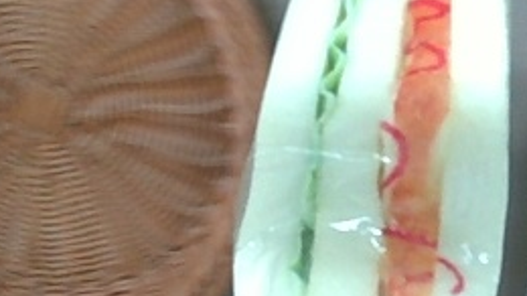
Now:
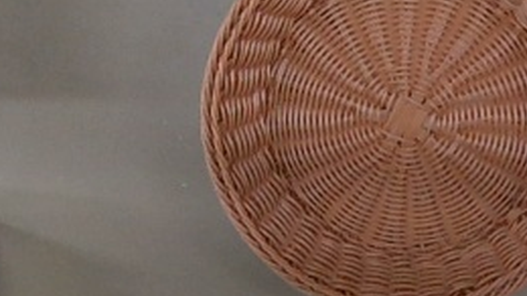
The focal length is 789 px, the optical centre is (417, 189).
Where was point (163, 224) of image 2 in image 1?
out of view
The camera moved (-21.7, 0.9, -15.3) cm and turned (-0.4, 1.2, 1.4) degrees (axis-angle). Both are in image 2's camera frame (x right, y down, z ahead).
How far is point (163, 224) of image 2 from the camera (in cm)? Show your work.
In image 1: out of view, so can't triangulate
Estimated depth: about 64.5 cm
